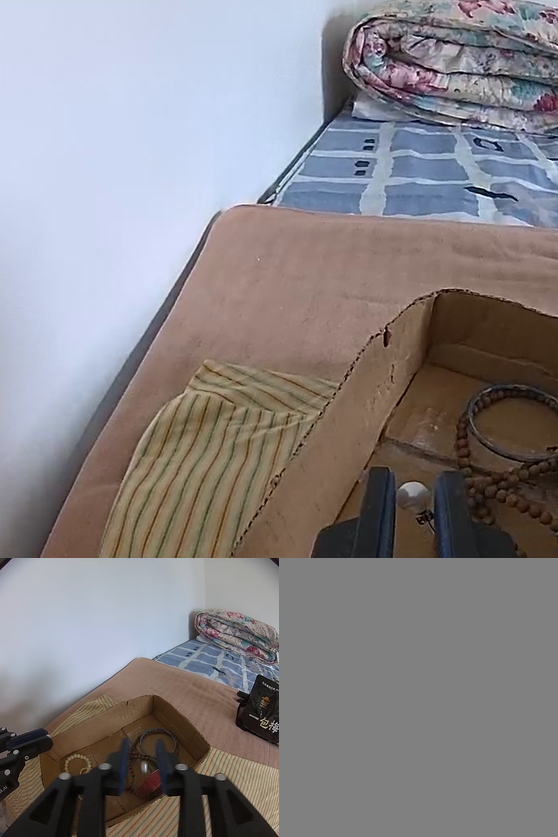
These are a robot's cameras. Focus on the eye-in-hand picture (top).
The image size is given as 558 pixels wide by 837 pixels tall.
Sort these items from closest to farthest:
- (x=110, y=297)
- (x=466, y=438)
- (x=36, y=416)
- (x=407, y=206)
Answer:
(x=466, y=438)
(x=36, y=416)
(x=110, y=297)
(x=407, y=206)

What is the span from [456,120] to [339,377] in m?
0.903

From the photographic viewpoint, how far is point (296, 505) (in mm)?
203

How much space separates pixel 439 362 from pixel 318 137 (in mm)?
832

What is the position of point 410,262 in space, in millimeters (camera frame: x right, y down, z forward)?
(127, -17, 476)

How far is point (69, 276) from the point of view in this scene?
0.323 meters

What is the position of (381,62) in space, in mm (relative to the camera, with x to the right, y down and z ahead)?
(199, -483, 1027)

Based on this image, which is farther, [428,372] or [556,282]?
[556,282]

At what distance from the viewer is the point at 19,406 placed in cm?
26.9

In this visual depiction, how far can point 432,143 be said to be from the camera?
0.923m

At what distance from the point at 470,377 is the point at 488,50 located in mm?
938

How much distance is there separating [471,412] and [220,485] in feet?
0.514

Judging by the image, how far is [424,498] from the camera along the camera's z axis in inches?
9.40

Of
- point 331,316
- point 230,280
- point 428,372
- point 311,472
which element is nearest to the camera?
point 311,472

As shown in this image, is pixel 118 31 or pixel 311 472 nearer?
pixel 311 472

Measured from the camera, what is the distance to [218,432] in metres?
0.304

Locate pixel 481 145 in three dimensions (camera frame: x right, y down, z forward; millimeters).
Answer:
(382, -275, 916)

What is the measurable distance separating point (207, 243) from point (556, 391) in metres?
0.361

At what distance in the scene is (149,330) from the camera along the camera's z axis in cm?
43.1

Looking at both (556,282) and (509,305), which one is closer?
(509,305)

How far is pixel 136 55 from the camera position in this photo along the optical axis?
1.211ft

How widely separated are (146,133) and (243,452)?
0.270m

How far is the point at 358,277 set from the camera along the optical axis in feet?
1.515
